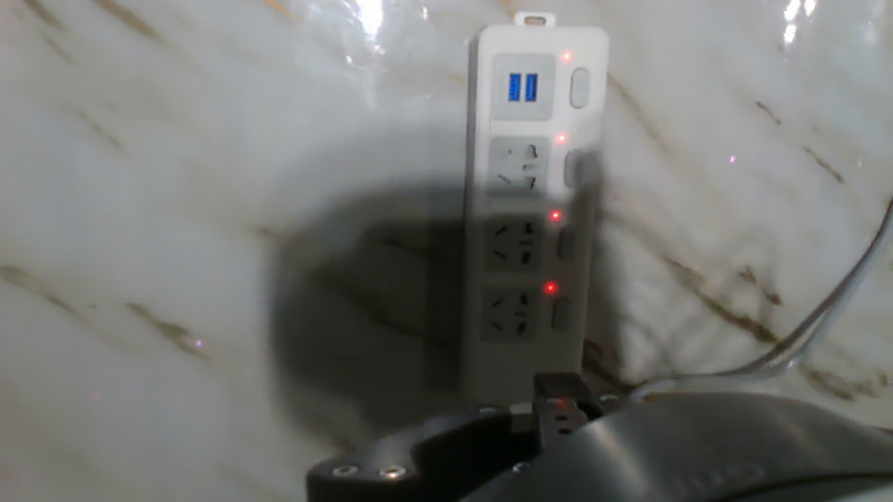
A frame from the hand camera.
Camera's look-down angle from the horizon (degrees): 76 deg
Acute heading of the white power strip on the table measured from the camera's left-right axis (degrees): 88 deg
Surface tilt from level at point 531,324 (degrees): 1 deg
